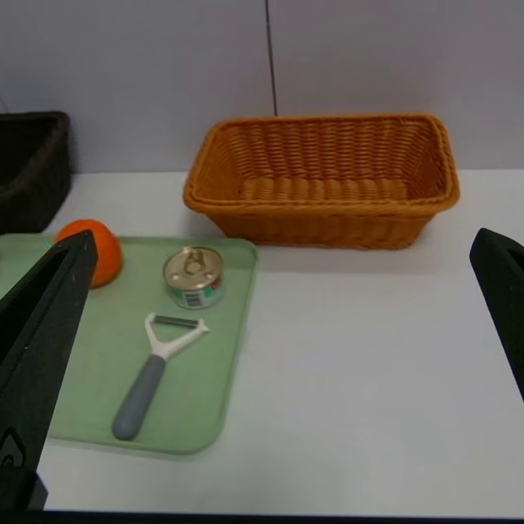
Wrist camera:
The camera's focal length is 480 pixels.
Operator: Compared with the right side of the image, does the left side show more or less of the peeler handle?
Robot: more
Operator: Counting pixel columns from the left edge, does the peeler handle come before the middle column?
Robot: yes
